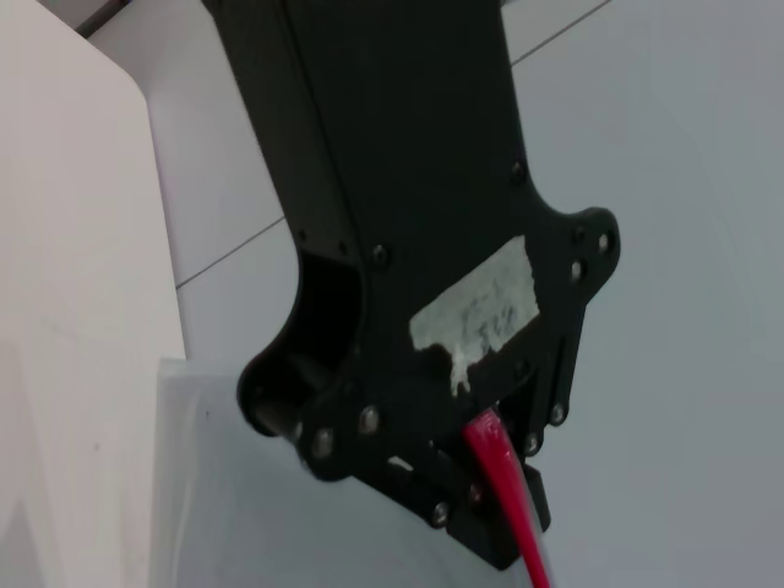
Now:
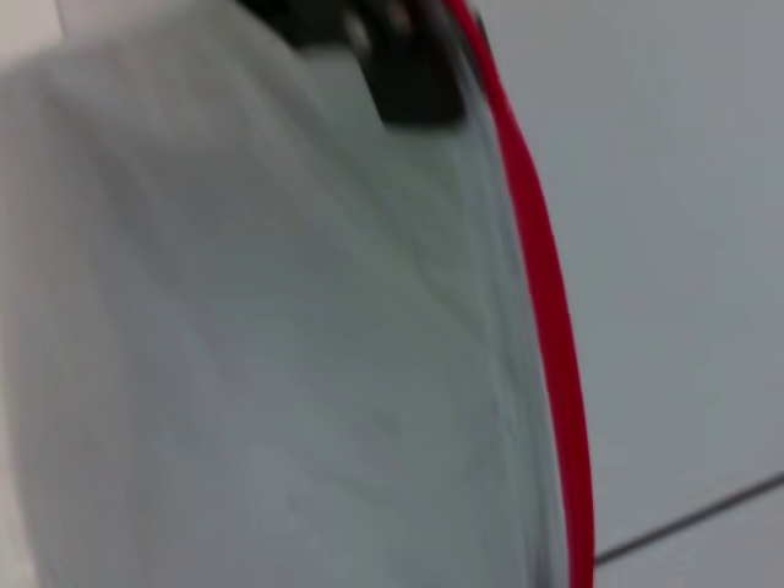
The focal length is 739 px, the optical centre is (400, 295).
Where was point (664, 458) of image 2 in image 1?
out of view
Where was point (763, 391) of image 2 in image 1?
out of view
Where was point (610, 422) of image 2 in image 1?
out of view
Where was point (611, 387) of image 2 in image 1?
out of view
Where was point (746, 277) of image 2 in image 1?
out of view
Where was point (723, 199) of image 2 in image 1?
out of view
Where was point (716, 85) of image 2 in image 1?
out of view
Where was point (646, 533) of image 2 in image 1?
out of view
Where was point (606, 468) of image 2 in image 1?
out of view
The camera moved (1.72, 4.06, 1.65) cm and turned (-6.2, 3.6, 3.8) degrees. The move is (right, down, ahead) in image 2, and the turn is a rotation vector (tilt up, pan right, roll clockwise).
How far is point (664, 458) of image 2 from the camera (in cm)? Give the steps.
In image 1: out of view, so can't triangulate
Depth ~ 30.1 cm
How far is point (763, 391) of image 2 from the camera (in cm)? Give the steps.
In image 1: out of view, so can't triangulate
Depth ~ 29.1 cm
